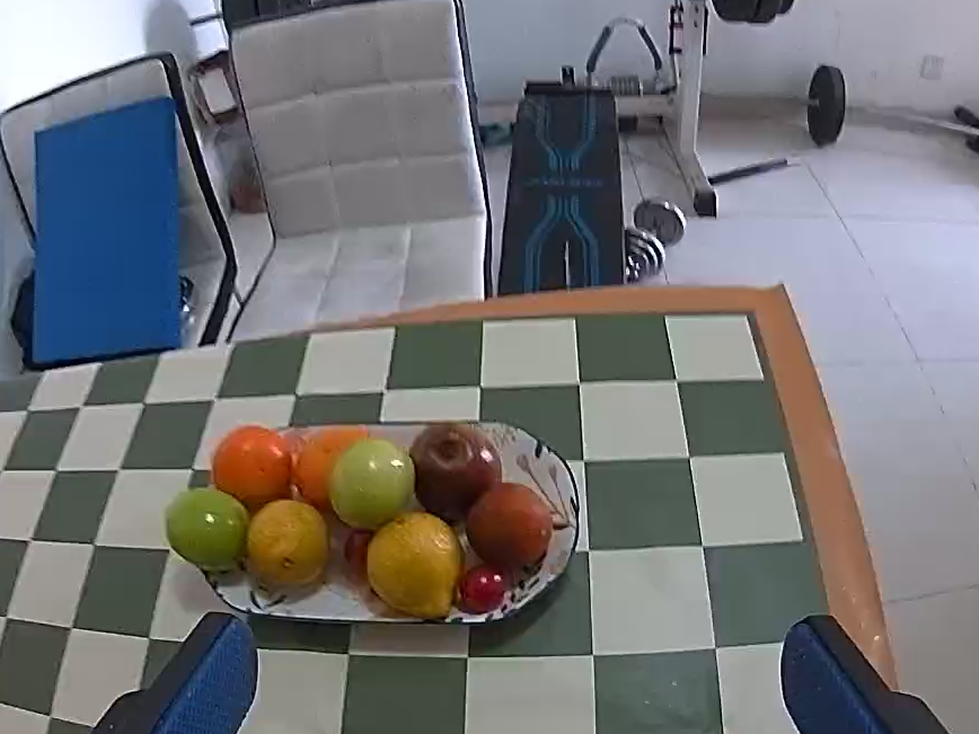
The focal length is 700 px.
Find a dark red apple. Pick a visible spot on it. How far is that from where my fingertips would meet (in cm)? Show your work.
Where the fingertips would meet: at (521, 619), depth ≈ 12.9 cm
Dark red apple: at (453, 469), depth ≈ 45.8 cm
Ahead = object depth - fingertip depth = 45.8 - 12.9 = 32.9 cm
Right of the fingertips ≈ -4.2 cm
Down from the fingertips ≈ -0.9 cm
Straight-line distance = sqrt(ahead^2 + right^2 + down^2) = sqrt(32.9^2 + (-4.2)^2 + (-0.9)^2) = 33.2 cm
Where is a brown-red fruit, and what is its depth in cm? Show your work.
Pixel: (509, 521)
Opposite edges: (481, 498), (542, 558)
Size in the image = sqrt((542 - 481)^2 + (558 - 498)^2) = 86 px
True size ≈ 5.5 cm
Depth = focal length * true size / size in the image = 700 * 5.5 / 86 = 44.8 cm
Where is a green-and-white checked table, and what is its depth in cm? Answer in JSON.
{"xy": [579, 732], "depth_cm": 40.6}
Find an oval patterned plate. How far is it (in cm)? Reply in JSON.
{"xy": [554, 472], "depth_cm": 49.5}
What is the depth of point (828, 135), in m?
2.09
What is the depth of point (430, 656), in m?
0.44
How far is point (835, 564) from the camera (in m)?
0.46
